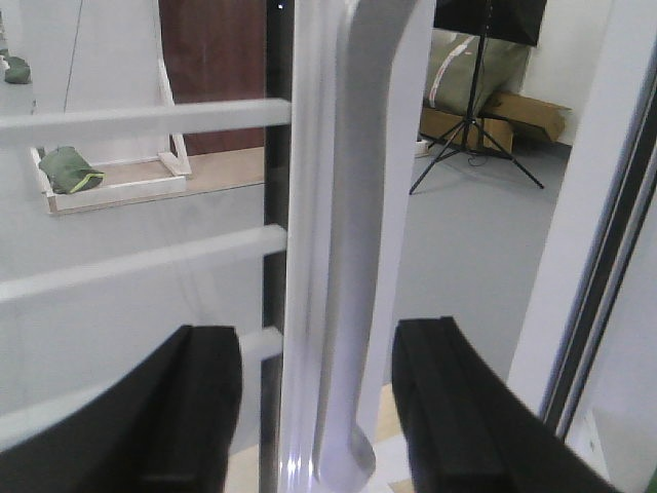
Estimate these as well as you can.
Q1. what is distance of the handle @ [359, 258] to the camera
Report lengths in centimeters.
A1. around 22.3 cm

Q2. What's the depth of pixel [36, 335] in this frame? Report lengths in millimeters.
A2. around 230 mm

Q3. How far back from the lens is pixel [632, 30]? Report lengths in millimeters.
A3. around 422 mm

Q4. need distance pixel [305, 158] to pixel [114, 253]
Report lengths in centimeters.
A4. around 10.1 cm

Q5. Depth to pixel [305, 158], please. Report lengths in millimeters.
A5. around 253 mm

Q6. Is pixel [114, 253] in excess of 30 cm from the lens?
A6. nope

